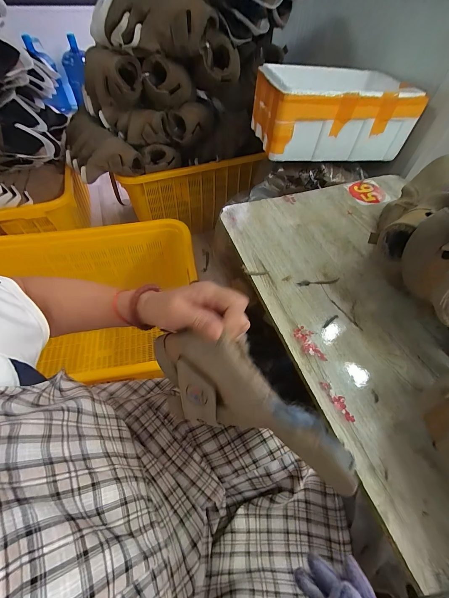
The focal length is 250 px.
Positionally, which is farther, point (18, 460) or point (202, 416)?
point (202, 416)

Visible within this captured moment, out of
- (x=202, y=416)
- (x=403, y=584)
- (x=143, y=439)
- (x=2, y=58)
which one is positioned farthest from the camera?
(x=2, y=58)

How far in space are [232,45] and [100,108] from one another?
0.564 meters

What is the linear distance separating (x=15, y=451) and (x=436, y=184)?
798 mm

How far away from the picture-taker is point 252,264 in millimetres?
548

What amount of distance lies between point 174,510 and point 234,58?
3.831ft

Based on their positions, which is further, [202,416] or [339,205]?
[339,205]

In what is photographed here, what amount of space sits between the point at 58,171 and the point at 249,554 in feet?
4.583

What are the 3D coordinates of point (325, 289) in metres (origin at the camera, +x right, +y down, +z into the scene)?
(0.209, -0.020, 0.523)

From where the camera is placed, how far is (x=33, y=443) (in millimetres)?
178

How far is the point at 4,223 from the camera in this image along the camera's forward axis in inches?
36.99

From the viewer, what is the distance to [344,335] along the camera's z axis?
1.507ft

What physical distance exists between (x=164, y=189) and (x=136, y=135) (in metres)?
0.226

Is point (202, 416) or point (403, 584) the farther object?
point (403, 584)

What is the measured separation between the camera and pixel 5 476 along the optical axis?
152 mm

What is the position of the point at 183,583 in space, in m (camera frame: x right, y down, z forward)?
(-0.044, 0.304, 0.271)

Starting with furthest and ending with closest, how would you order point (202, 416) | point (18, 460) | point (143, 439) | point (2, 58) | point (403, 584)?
1. point (2, 58)
2. point (403, 584)
3. point (143, 439)
4. point (202, 416)
5. point (18, 460)

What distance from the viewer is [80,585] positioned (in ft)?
0.467

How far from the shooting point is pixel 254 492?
390mm

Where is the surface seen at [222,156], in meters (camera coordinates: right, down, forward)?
(-0.011, -0.659, 1.166)

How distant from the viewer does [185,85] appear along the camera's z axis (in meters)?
0.890

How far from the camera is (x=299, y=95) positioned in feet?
2.009

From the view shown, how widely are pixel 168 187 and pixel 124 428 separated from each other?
1.109 metres
